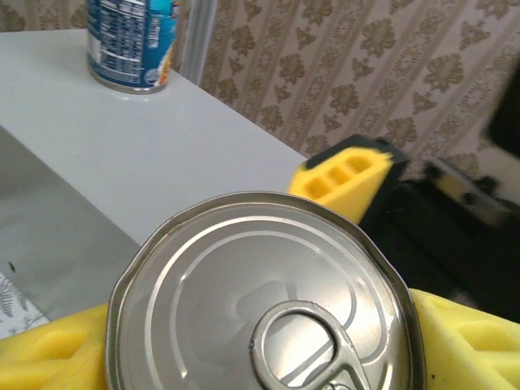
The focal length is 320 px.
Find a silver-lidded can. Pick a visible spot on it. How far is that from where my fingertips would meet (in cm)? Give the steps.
Where the fingertips would meet: at (268, 311), depth: about 9.4 cm
Silver-lidded can: at (257, 290), depth: about 7.8 cm
Ahead = object depth - fingertip depth = 7.8 - 9.4 = -1.6 cm
Right of the fingertips: about -0.3 cm
Down from the fingertips: about -1.1 cm
Distance = sqrt(ahead^2 + right^2 + down^2) = sqrt((-1.6)^2 + (-0.3)^2 + (-1.1)^2) = 2.0 cm
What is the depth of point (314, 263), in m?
0.086
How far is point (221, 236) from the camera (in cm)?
8.7
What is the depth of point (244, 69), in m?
0.783
